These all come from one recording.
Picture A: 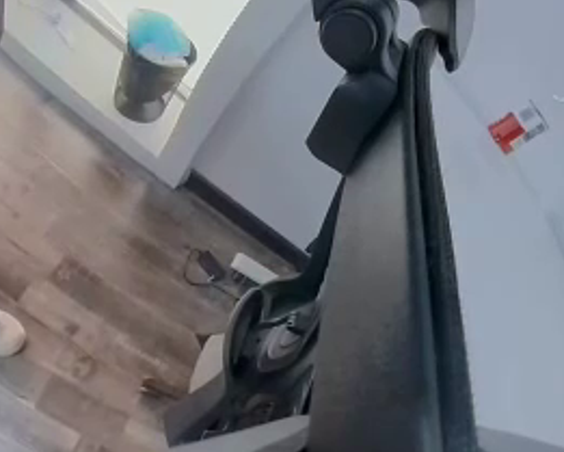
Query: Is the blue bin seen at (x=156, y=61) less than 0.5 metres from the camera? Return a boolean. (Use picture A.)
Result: false
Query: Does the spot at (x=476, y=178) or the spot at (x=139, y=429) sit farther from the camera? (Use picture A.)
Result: the spot at (x=139, y=429)
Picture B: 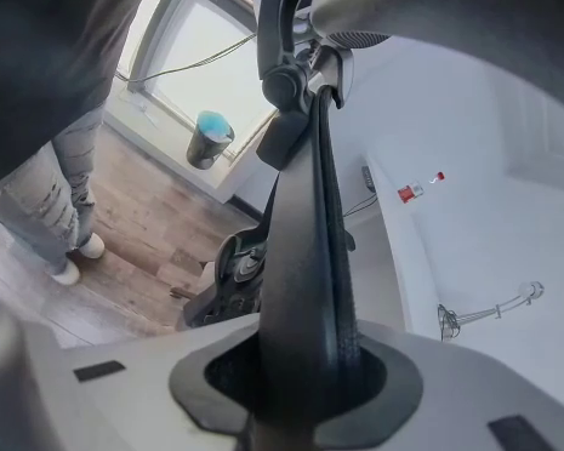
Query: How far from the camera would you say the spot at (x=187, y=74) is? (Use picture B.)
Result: about 0.912 metres
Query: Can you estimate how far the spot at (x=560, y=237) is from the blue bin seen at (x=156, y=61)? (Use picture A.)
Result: about 1.291 metres
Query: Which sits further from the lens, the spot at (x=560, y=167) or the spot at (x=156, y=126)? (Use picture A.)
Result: the spot at (x=156, y=126)
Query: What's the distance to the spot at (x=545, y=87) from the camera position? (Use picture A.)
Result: about 0.585 metres
